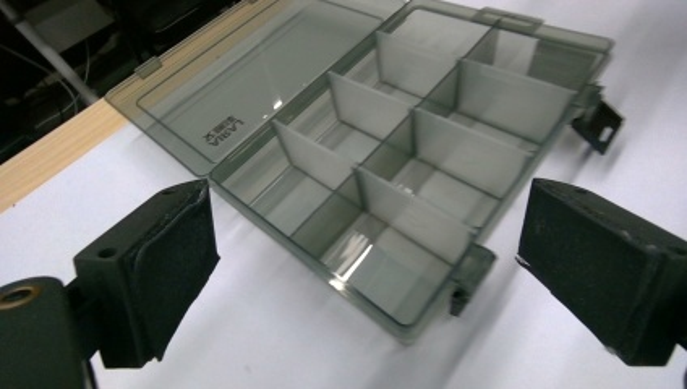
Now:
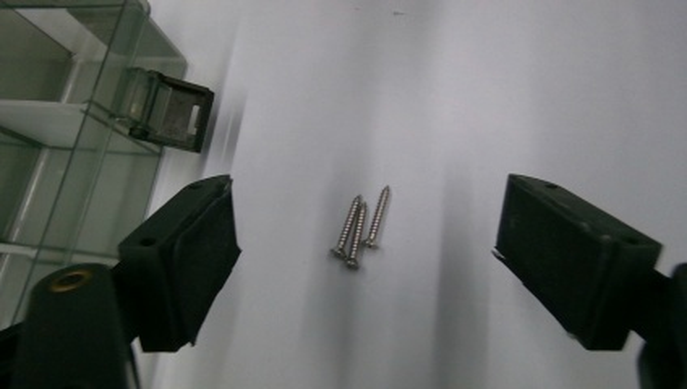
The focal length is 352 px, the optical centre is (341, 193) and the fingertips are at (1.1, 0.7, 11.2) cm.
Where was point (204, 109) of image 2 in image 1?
[613, 130]
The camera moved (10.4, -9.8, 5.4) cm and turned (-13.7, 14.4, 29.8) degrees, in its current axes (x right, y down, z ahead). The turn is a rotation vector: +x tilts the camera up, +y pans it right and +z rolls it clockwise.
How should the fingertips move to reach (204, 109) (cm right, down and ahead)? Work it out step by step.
Match in image 1: (613, 130)
Lens distortion: small
With the camera's turn undone = (613, 130) rotated by (13.7, -14.4, -29.8) degrees = (434, -51)
Parallax in x = 434 - 204 = 230 px
Pixels from centre = 434 - 341 = 93 px
Depth = (focal length · move right - pixels from centre · move ahead) / parallax = (352 · 10.4 - 93 · 5.4) / 230 = (3660.8 - 502.2) / 230 = 3158.6 / 230 = 13.7 cm
Right of the camera = (x - centre x) · depth / focal length = (204 - 341) · 13.7 / 352 = -5.3 cm
Down from the camera = (y - centre y) · depth / focal length = (109 - 193) · 13.7 / 352 = -3.3 cm
From the fingertips = (right, down, depth) - fingertips = (-5.3, -3.3, 13.7) - (1.1, 0.7, 11.2) = (-6.4, -4.0, 2.5) cm
If I closed now, would that point be between the fingertips? no
